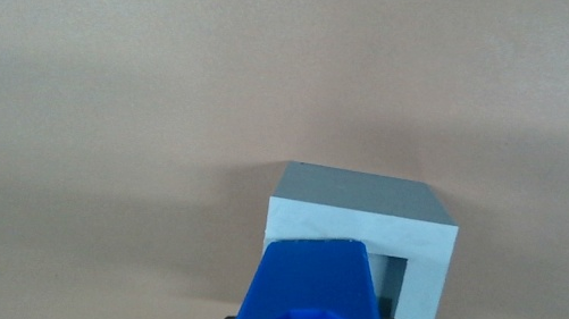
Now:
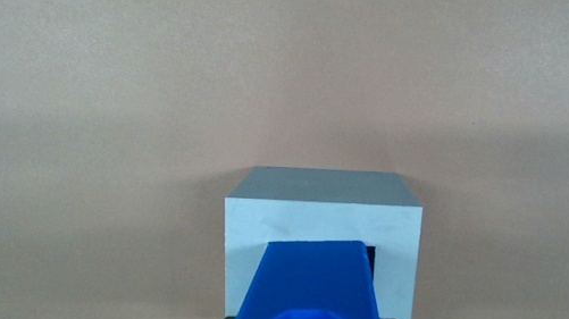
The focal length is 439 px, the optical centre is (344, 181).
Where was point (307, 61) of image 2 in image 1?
[353, 65]
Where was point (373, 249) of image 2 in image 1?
[404, 260]
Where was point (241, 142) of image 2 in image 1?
[278, 136]
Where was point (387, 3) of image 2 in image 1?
[440, 17]
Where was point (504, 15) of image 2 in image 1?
[552, 42]
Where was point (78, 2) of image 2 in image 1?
out of view
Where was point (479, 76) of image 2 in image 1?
[519, 99]
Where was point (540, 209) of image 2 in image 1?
[557, 233]
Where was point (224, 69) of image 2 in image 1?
[270, 63]
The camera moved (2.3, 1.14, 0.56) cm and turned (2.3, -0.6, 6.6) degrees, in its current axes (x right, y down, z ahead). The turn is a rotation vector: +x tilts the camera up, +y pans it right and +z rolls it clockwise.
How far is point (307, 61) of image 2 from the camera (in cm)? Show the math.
Same point in image 1: (353, 65)
Lens distortion: small
Without the rotation = (353, 65) rotated by (-2.3, 0.6, -6.6) degrees = (345, 83)
Parallax in x = 345 - 307 = 38 px
Pixels from centre = 345 - 344 = 1 px
Depth = (focal length * move right - pixels from centre * move ahead) / parallax = (439 * 2.3 - 1 * 0.56) / 38 = (1009.7 - 0.56) / 38 = 1009.14 / 38 = 26.6 cm
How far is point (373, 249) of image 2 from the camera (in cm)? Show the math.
Same point in image 1: (404, 260)
Lens distortion: small
Without the rotation = (404, 260) rotated by (-2.3, 0.6, -6.6) degrees = (419, 271)
Parallax in x = 419 - 373 = 46 px
Pixels from centre = 419 - 344 = 75 px
Depth = (focal length * move right - pixels from centre * move ahead) / parallax = (439 * 2.3 - 75 * 0.56) / 46 = (1009.7 - 42) / 46 = 967.7 / 46 = 21.0 cm
